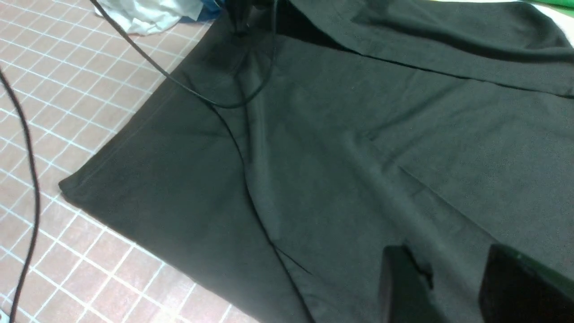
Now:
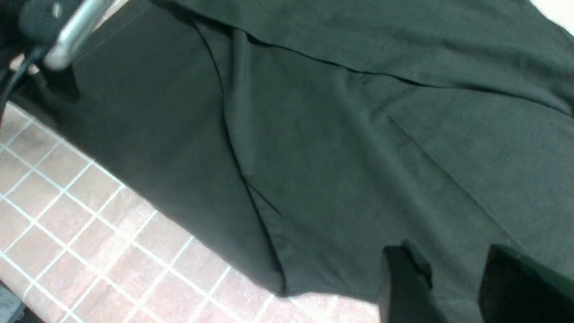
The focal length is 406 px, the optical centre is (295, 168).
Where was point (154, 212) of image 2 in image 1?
[193, 285]
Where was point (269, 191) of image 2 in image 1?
[297, 253]
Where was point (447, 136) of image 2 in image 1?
[457, 179]
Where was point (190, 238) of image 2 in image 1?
[228, 307]
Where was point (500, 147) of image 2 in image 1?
[510, 183]
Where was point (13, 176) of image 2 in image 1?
[66, 266]
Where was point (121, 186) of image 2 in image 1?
[162, 264]
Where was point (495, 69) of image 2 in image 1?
[494, 109]
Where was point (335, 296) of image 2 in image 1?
out of view
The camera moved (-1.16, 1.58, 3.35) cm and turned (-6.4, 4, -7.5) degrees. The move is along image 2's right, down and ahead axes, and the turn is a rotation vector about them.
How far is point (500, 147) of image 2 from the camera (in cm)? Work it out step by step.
Match in image 1: (510, 183)
Lens distortion: small
With the camera's turn undone = (510, 183) rotated by (6.4, -4, 7.5) degrees = (474, 163)
Shift in x = 474 − 500 = -26 px
Pixels from centre = 474 − 295 = 179 px
Depth = (focal length × move right − pixels from centre × move ahead) / shift = (406 × (-1.16) − 179 × 3.35) / (-26) = (-470.96 − 599.65) / (-26) = -1070.61 / (-26) = 41.2 cm
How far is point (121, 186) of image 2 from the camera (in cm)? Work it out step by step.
Match in image 1: (162, 264)
Lens distortion: small
With the camera's turn undone = (162, 264) rotated by (6.4, -4, 7.5) degrees = (124, 199)
Shift in y = 199 − 186 = 13 px
Pixels from centre = 199 − 168 = 31 px
Depth = (focal length × move down − pixels from centre × move ahead) / shift = (406 × 1.58 − 31 × 3.35) / 13 = (641.48 − 103.85) / 13 = 537.63 / 13 = 41.4 cm
